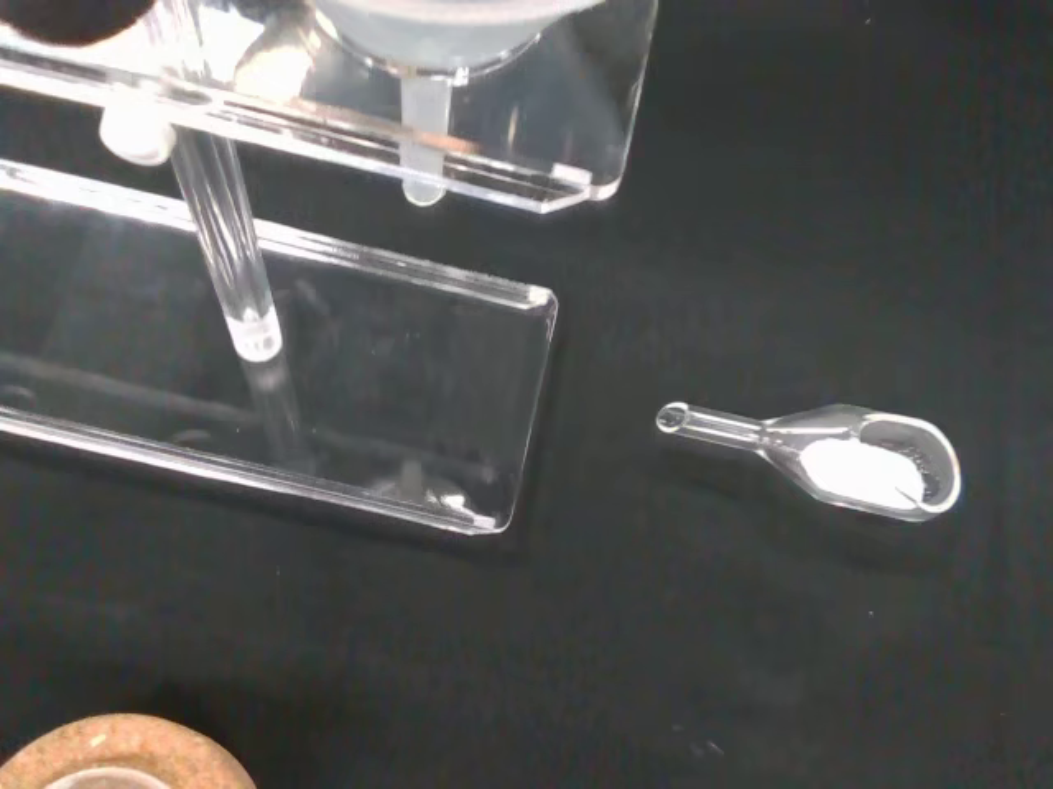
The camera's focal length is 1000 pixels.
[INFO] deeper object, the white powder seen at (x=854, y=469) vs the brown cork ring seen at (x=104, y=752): the white powder
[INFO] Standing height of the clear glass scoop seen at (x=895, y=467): 2.1 cm
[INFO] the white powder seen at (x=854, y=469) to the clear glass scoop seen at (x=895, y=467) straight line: 1.5 cm
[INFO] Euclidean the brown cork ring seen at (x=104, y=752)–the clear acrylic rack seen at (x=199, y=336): 14.1 cm
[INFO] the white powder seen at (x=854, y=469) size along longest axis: 4.5 cm
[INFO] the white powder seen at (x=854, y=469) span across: 1.9 cm
